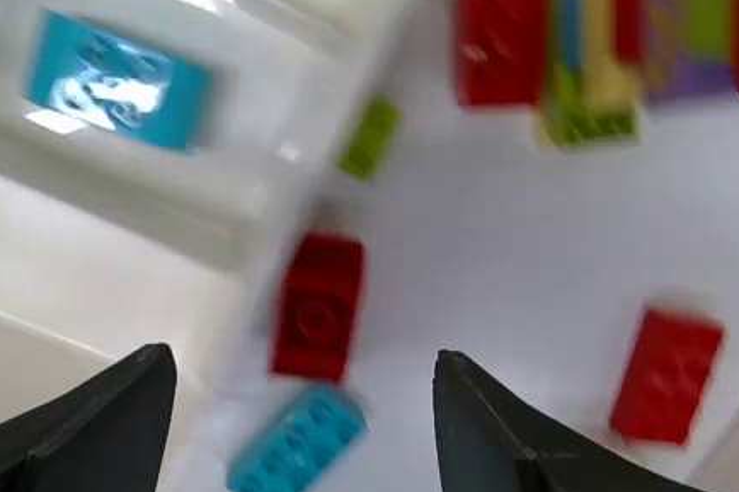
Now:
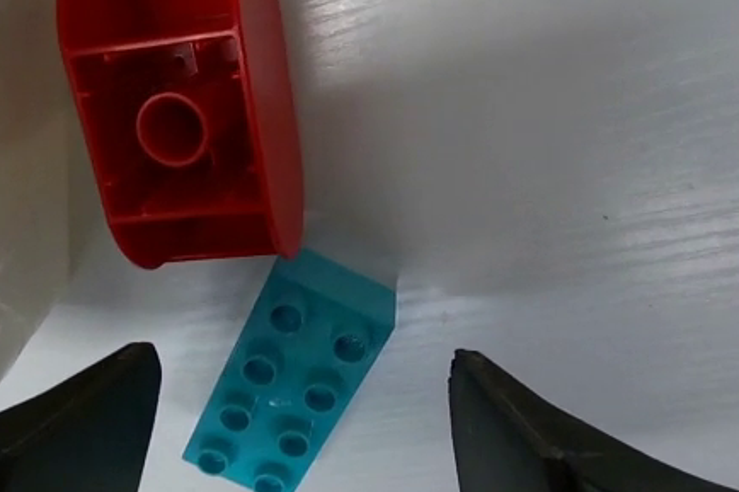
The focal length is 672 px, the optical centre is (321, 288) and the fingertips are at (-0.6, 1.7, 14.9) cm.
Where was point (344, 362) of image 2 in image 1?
[340, 444]
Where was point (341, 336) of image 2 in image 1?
[340, 430]
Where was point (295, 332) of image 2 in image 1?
[317, 424]
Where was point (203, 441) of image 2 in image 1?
[245, 478]
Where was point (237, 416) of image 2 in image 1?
[272, 465]
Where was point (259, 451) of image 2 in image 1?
[276, 489]
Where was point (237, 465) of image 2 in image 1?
out of view
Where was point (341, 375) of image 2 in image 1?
[333, 452]
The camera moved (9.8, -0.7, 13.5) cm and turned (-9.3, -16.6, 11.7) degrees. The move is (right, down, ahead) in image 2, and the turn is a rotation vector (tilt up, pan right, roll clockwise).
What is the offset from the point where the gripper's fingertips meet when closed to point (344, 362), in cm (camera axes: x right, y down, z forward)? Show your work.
Same point in image 1: (340, 444)
Lens distortion: small
With the camera's turn undone = (340, 444) rotated by (9.3, 16.6, -11.7) degrees = (560, 310)
Disparity in x = 560 - 344 = 216 px
Pixels from centre = 560 - 321 = 239 px
Depth = (focal length * move right - pixels from centre * move ahead) / disparity = (672 * 9.8 - 239 * 13.5) / 216 = (6585.6 - 3226.5) / 216 = 3359.1 / 216 = 15.6 cm
Right of the camera = (x - centre x) * depth / focal length = (344 - 321) * 15.6 / 672 = 0.5 cm
Down from the camera = (y - centre y) * depth / focal length = (362 - 288) * 15.6 / 672 = 1.7 cm
From the fingertips = (right, down, depth) - fingertips = (0.5, 1.7, 15.6) - (-0.6, 1.7, 14.9) = (1.1, 0.0, 0.7) cm
Between the fingers? yes
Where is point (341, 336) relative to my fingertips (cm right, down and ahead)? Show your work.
Same point in image 1: (340, 430)
Lens distortion: small
With the camera's turn undone = (340, 430) rotated by (9.3, 16.6, -11.7) degrees = (558, 296)
Disparity in x = 558 - 341 = 217 px
Pixels from centre = 558 - 321 = 237 px
Depth = (focal length * move right - pixels from centre * move ahead) / disparity = (672 * 9.8 - 237 * 13.5) / 217 = (6585.6 - 3199.5) / 217 = 3386.1 / 217 = 15.6 cm
Right of the camera = (x - centre x) * depth / focal length = (341 - 321) * 15.6 / 672 = 0.5 cm
Down from the camera = (y - centre y) * depth / focal length = (336 - 288) * 15.6 / 672 = 1.1 cm
From the fingertips = (right, down, depth) - fingertips = (0.5, 1.1, 15.6) - (-0.6, 1.7, 14.9) = (1.1, -0.6, 0.7) cm
Between the fingers? maybe
